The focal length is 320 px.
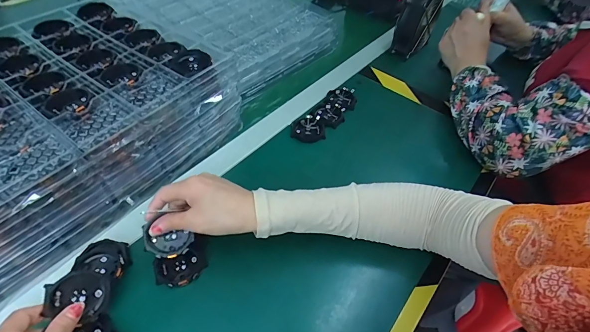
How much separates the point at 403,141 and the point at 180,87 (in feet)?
1.171

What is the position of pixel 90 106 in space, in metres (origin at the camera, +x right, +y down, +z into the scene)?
(-0.238, -0.069, 0.377)

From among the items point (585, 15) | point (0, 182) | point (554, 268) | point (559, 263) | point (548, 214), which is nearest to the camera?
point (554, 268)

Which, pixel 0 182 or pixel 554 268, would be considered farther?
pixel 0 182

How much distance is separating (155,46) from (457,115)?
48.1 cm

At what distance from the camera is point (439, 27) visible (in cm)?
69.7

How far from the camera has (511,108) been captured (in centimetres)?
45.0

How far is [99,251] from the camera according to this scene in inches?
14.29

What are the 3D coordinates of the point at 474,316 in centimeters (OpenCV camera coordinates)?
(45.6, 38.3, 82.3)

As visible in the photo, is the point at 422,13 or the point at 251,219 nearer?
the point at 251,219

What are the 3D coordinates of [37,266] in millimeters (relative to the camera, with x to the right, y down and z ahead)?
(-281, 110, 352)

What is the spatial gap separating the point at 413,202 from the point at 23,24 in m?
0.586

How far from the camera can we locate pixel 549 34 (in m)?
0.648

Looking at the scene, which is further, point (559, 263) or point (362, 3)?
point (362, 3)

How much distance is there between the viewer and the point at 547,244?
0.245 metres

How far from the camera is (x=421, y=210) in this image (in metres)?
0.358

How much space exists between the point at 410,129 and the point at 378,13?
410 millimetres

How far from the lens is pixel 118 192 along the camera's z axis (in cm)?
38.8

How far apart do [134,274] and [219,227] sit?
12.9 cm

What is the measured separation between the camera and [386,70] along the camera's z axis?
2.102ft

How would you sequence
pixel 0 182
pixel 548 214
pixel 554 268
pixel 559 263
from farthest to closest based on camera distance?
pixel 0 182 > pixel 548 214 > pixel 559 263 > pixel 554 268

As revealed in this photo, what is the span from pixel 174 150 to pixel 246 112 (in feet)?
0.802

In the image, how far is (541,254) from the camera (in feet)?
0.809
